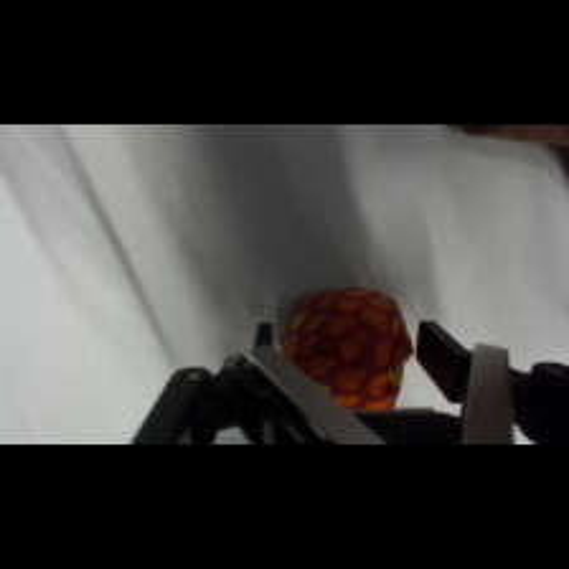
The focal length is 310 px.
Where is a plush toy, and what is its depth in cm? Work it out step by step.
Position in the image: (354, 344)
Edges: (288, 325), (401, 363)
Size in pixels = √((401 - 288)² + (363 - 325)²) = 119 px
Real size ≈ 5.9 cm
Depth = focal length · real size / size in pixels = 310 · 5.9 / 119 = 15.4 cm
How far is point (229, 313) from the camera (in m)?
0.187
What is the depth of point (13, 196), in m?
0.167
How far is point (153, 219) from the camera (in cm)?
17.3
